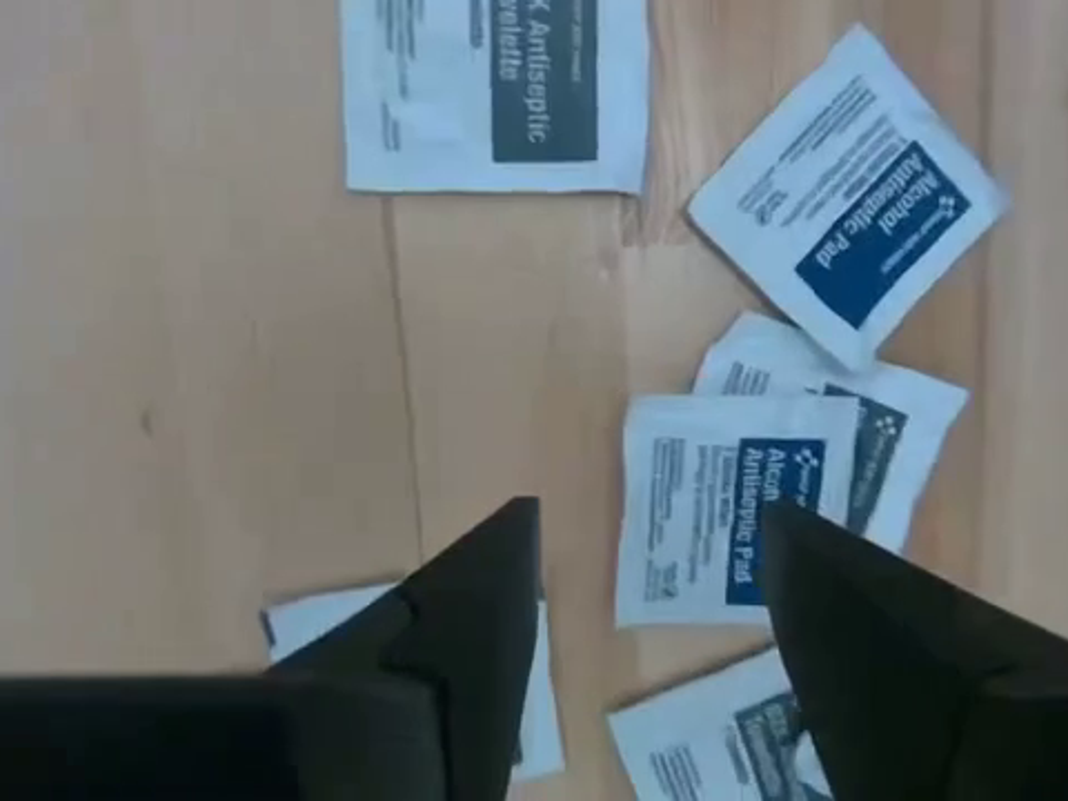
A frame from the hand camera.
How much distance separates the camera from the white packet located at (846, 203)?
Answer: Close to 14.5 cm.
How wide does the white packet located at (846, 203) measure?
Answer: It's about 4.9 cm across.
